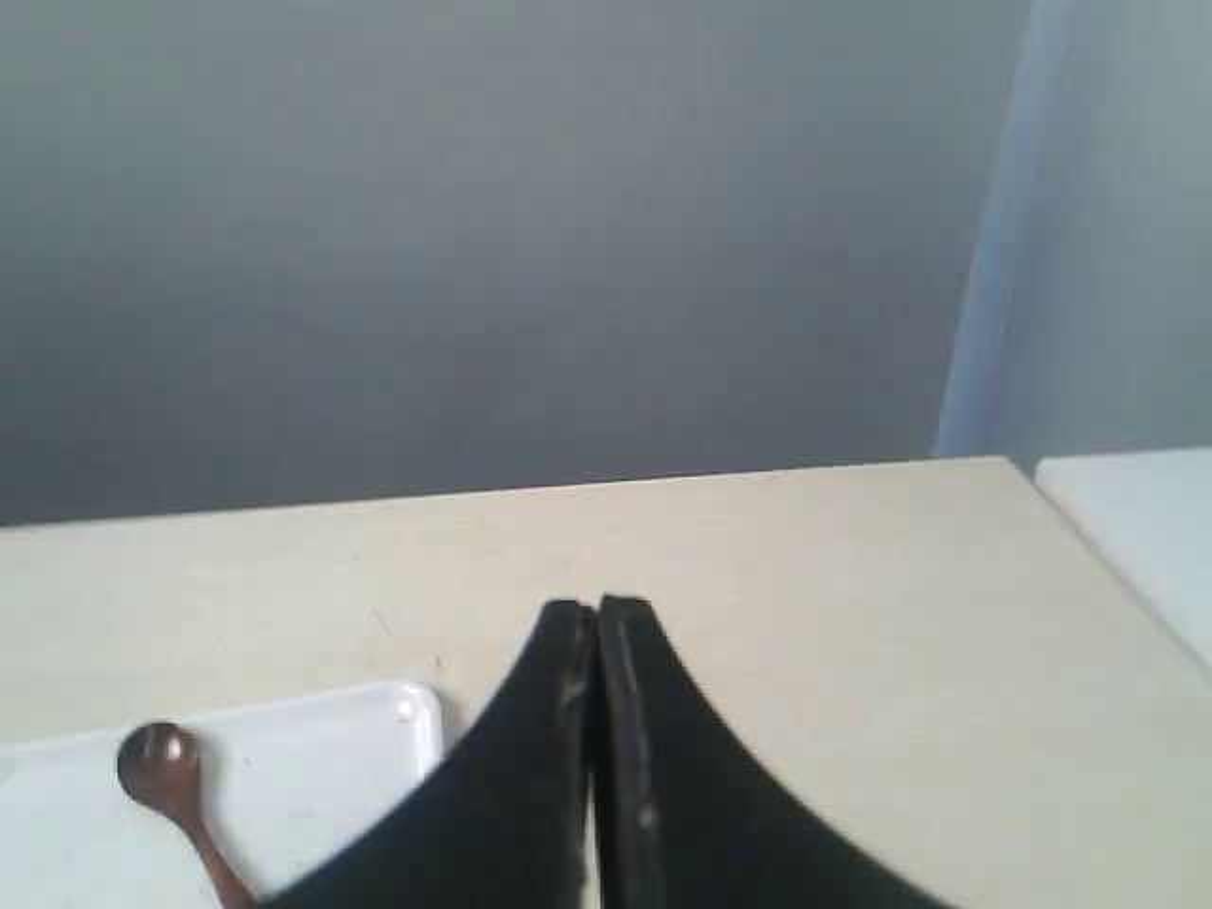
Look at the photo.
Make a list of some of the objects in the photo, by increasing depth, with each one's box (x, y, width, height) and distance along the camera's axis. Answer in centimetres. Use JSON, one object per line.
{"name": "white tray", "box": [0, 682, 441, 227], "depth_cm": 49.9}
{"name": "brown wooden spoon", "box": [116, 722, 140, 187], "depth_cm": 50.0}

